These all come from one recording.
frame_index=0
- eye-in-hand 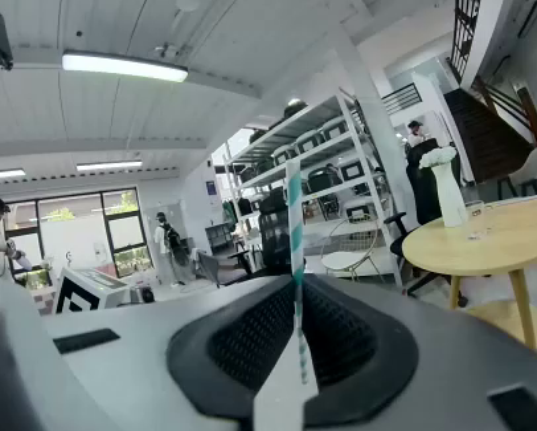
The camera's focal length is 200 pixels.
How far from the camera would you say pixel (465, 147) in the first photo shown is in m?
2.33 metres
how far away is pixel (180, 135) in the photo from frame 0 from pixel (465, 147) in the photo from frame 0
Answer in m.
5.35 metres
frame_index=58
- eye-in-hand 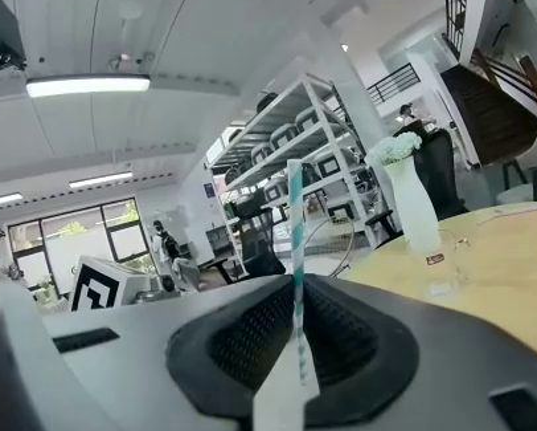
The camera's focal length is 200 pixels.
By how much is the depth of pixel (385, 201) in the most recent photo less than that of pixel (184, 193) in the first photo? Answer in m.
3.79 metres
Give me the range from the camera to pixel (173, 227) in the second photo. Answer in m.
5.17 metres
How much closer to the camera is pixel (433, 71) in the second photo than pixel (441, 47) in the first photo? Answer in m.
1.70 metres
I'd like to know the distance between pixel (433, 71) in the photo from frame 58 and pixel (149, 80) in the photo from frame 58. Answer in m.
3.93 metres
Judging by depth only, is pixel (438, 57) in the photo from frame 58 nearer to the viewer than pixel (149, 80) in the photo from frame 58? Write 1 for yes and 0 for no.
0
